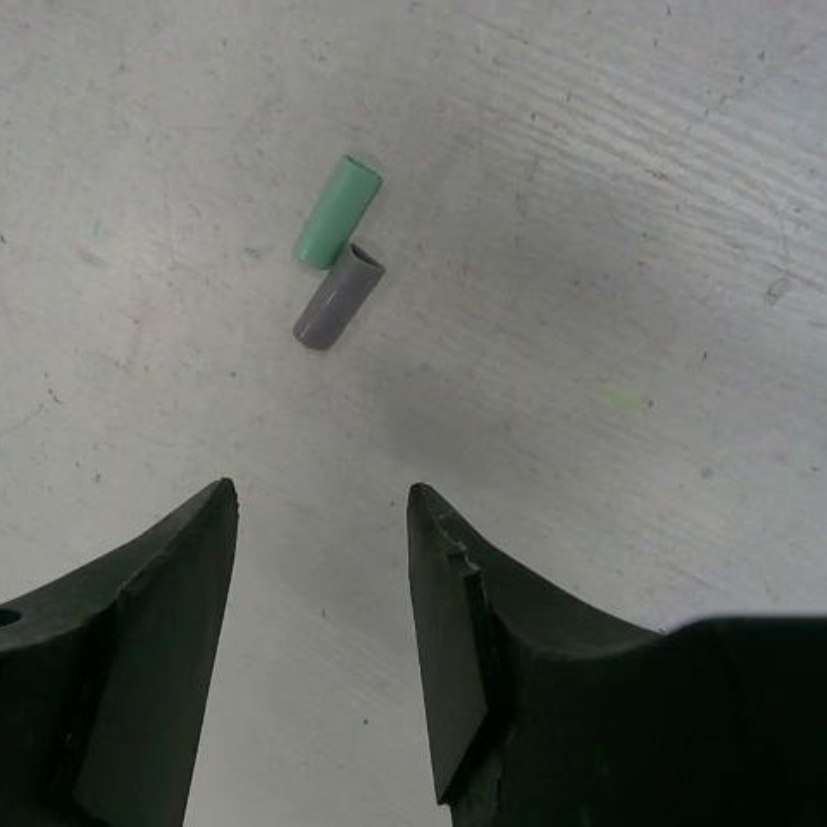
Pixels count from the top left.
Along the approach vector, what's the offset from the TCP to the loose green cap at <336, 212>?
0.079 metres in the pointing direction.
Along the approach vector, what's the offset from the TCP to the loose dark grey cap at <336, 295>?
0.065 metres in the pointing direction.
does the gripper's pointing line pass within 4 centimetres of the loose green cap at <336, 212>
Yes.
